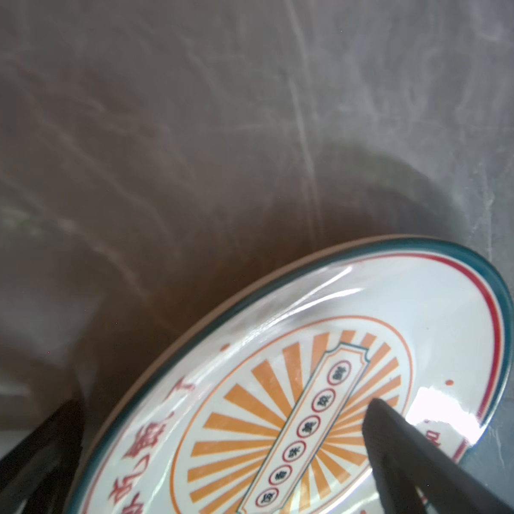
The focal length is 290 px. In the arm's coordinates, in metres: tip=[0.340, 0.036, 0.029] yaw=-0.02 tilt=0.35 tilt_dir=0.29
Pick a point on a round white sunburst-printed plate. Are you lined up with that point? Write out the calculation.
Round white sunburst-printed plate: at (231, 432)
Going straight down, the gripper lands at: (219, 397)
Offset right in the picture: about 0.005 m
Offset up in the picture: about -0.021 m
Picture right, in the arm's axes = (cos(yaw), sin(yaw)) = (cos(-0.02), sin(-0.02)) = (1.000, -0.020)
Picture up, in the arm's axes = (-sin(yaw), cos(yaw)) = (0.020, 1.000)
Move = offset right * picture right + offset up * picture up = 0.005 * (1.000, -0.020) + (-0.021) * (0.020, 1.000) = (0.005, -0.021) m
Goal = tip + move = (0.340, 0.036) + (0.005, -0.021) = (0.345, 0.015) m
Length of the move = sqrt(0.005^2 + (-0.021)^2) = 0.022 m
Lined up (within 0.02 m)? 0.022 >= 0.02, so no
